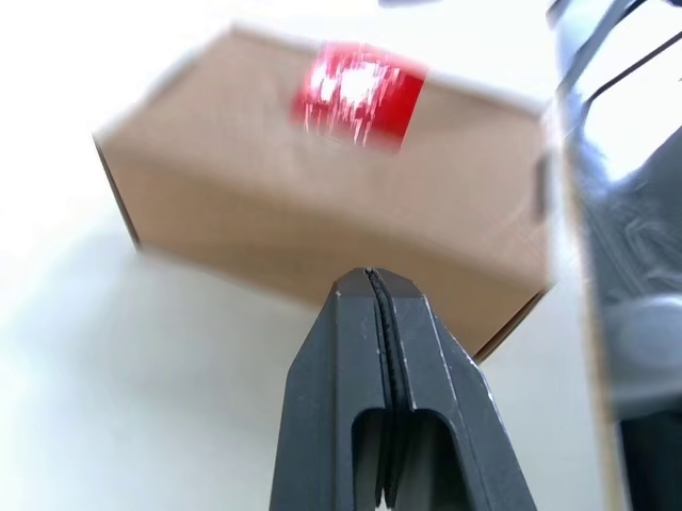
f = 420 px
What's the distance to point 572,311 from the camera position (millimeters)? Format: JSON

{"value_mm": 190}

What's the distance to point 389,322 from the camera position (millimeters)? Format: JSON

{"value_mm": 68}

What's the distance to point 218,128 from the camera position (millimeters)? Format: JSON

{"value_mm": 152}

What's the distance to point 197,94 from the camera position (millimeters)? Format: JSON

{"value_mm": 163}

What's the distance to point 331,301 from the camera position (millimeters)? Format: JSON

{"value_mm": 73}

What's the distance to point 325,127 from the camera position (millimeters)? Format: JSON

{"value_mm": 157}

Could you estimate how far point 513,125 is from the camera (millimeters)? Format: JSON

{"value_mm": 172}

